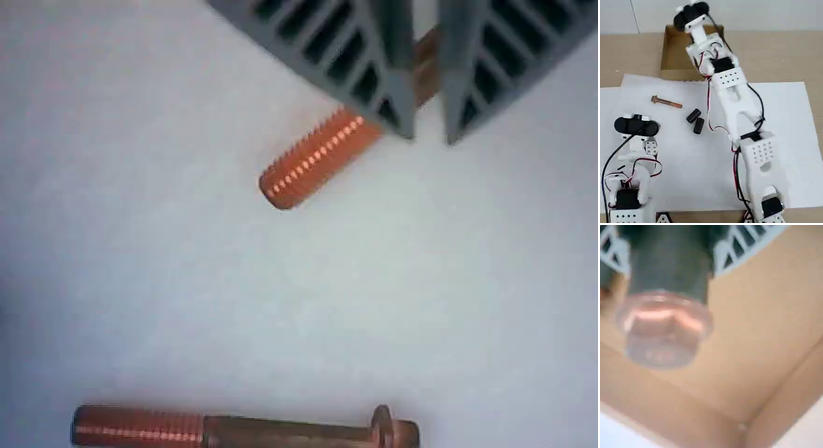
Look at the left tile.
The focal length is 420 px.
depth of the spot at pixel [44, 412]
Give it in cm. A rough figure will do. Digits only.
18

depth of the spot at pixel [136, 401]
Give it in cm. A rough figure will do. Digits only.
18

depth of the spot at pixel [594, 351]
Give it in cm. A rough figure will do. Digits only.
16

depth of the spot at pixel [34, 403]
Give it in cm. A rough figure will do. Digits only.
18

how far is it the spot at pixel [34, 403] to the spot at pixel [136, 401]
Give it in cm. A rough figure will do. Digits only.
5

